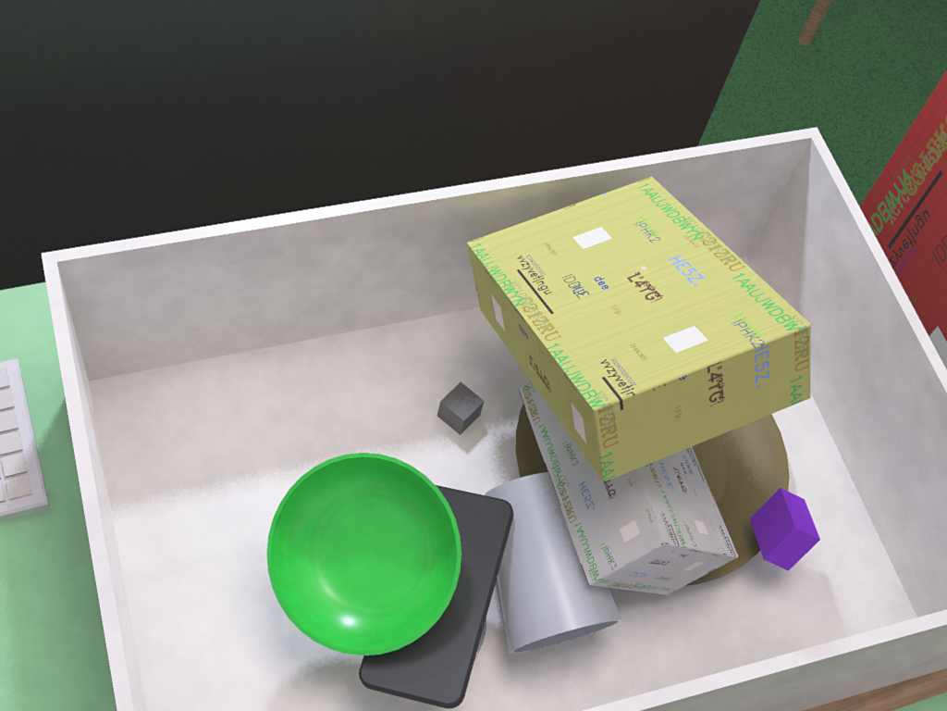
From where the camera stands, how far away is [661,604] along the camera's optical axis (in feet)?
3.223

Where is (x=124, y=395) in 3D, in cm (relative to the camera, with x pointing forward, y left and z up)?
(101.4, 27.6, -3.2)

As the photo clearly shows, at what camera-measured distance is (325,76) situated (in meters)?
1.189

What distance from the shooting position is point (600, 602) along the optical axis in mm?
895

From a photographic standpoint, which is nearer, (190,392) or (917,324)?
(917,324)

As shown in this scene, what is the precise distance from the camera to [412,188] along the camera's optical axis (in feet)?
4.539

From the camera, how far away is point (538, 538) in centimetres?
90.4

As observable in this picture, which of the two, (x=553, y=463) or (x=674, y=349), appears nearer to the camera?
(x=674, y=349)

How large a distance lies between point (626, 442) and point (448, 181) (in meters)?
0.646

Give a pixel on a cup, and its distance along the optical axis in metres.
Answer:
[545,572], 0.894 metres

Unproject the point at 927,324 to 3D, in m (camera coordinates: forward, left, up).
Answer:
(1.347, -0.476, 0.033)

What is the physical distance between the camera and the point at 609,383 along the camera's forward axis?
0.798 metres

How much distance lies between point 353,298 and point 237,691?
31.5cm

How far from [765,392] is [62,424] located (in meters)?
0.538

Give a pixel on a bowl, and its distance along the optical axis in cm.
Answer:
(363,554), 88.7 cm

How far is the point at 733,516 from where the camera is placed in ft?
3.339

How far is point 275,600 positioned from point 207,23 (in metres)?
0.489

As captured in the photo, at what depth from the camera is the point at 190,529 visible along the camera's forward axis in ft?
3.165

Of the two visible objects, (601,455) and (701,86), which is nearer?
(601,455)
